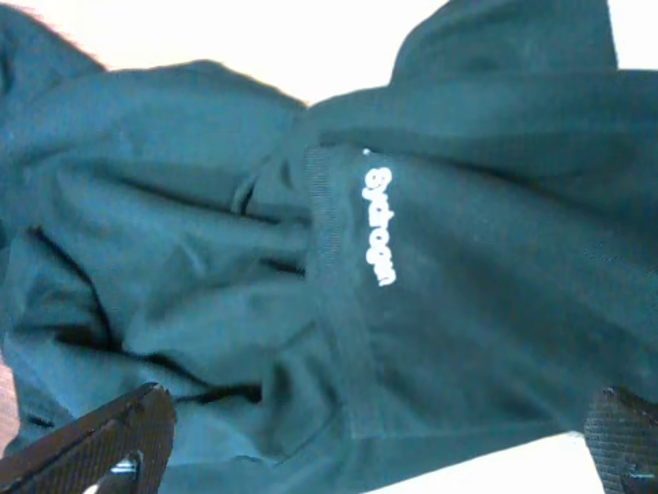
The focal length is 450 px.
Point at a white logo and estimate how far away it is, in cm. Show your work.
Location: (379, 255)
Endpoints: (376, 169), (383, 286)
Size in pixels = √((383 − 376)² + (286 − 169)²) = 117 px
Actual size ≈ 5.1 cm
Depth = focal length × actual size / size in pixels = 450 × 5.1 / 117 = 19.6 cm
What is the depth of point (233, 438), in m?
0.240
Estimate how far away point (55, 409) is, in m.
0.314
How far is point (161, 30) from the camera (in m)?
0.251
